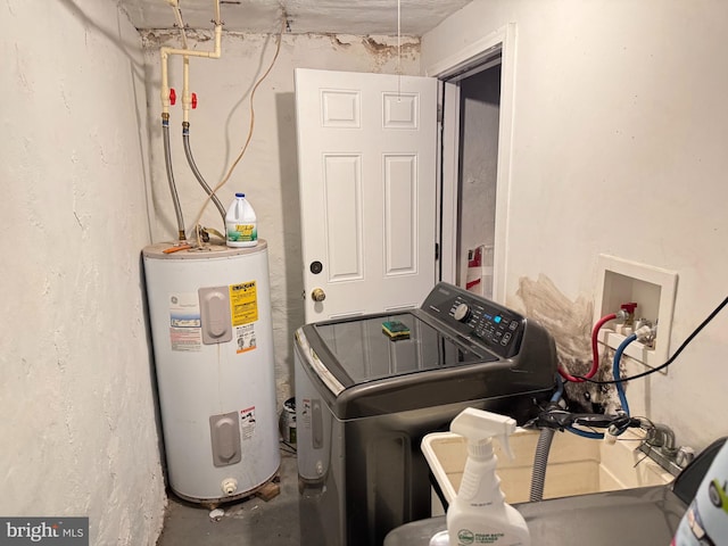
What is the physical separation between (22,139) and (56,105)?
24 centimetres

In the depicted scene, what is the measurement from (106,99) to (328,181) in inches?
37.5

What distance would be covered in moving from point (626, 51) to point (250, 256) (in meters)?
1.47

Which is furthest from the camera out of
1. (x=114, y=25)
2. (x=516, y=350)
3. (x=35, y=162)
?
(x=114, y=25)

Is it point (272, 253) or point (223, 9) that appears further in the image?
point (272, 253)

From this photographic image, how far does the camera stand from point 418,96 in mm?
2273

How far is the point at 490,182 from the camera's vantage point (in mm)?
2576

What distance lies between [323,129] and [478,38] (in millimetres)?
758

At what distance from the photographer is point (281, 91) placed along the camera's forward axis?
240cm

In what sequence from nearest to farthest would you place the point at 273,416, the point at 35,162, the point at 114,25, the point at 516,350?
the point at 35,162
the point at 516,350
the point at 114,25
the point at 273,416

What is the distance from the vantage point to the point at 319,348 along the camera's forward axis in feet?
4.53

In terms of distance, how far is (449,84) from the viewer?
7.66 feet

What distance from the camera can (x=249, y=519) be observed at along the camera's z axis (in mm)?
2047

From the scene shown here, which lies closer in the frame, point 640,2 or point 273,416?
point 640,2

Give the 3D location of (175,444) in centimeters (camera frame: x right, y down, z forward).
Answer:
(-82, 74, 203)

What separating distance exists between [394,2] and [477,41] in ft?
1.27

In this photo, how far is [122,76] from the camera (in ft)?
6.08

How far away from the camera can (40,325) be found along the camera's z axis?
0.99 m

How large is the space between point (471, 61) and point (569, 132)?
0.76 metres

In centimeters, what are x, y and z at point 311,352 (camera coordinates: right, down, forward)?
(-16, 23, 138)

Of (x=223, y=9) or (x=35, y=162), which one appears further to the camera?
(x=223, y=9)

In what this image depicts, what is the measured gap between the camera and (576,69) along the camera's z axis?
132 cm

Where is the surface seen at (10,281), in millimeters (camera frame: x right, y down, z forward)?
(-673, 16, 888)
